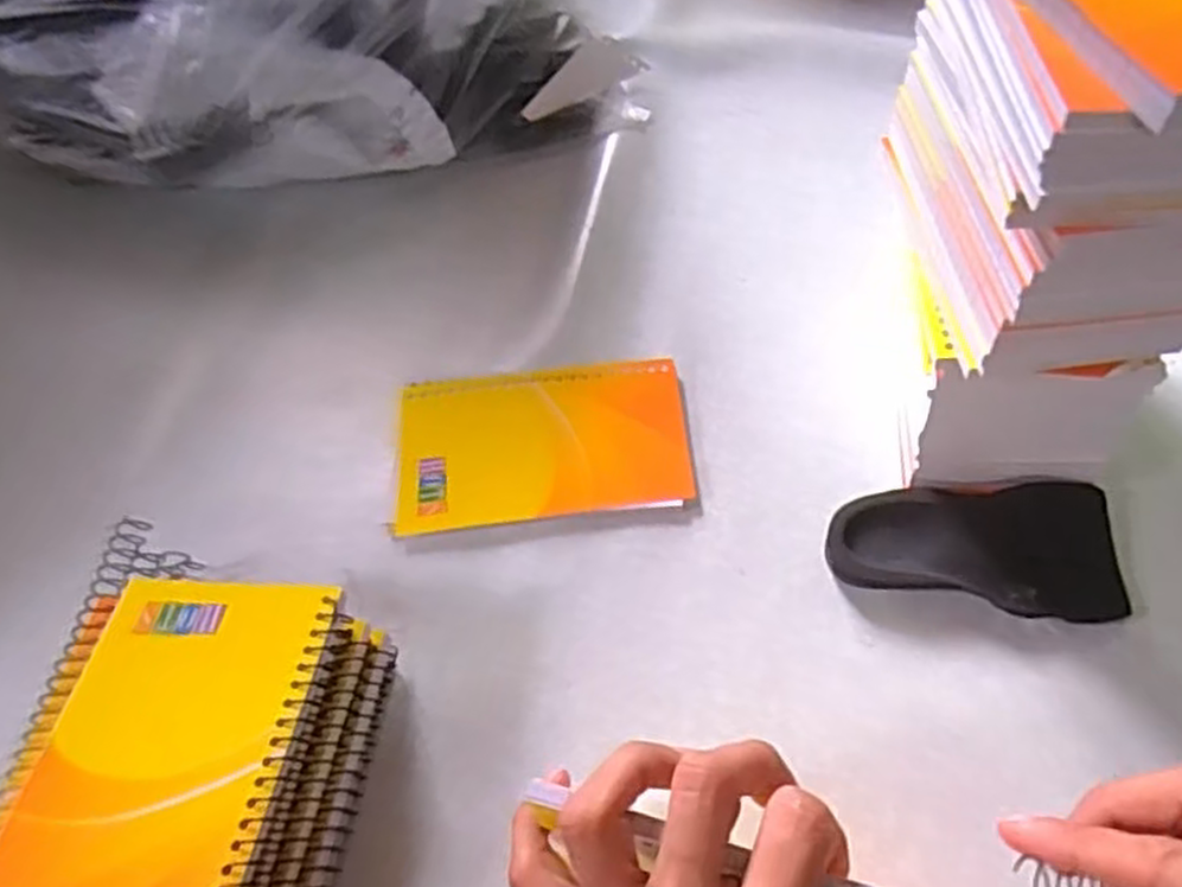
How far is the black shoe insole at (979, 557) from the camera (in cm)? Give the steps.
Edges: (824, 551), (1115, 551)
Physical size ~ 12.3 cm
Size in pixels = 1115 - 824 = 291 px
Focal length ~ 900 px
Depth = focal length * physical size / size in pixels = 900 * 12.3 / 291 = 38.0 cm
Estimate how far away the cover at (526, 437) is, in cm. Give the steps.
Edges: (396, 464), (689, 432)
Physical size ~ 13.7 cm
Size in pixels = sqrt((689 - 396)**2 + (464 - 432)**2) = 295 px
Depth = focal length * physical size / size in pixels = 900 * 13.7 / 295 = 41.8 cm
